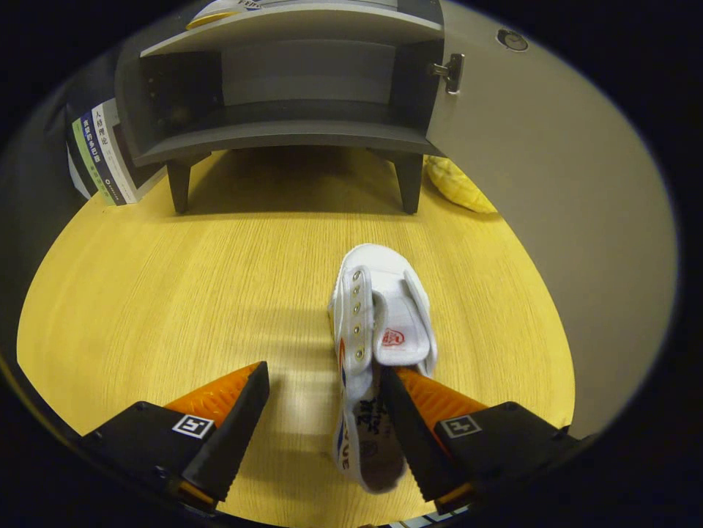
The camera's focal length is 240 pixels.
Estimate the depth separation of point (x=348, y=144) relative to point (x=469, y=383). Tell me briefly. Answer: 2.0in farther.
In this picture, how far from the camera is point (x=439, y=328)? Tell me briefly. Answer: 9.1in from the camera.
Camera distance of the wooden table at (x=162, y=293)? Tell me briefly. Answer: I'd estimate 7.9in.
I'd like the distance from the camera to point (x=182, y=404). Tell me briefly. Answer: Approximately 2.6in.
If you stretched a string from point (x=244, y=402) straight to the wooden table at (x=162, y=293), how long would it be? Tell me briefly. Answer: Roughly 8.1in.
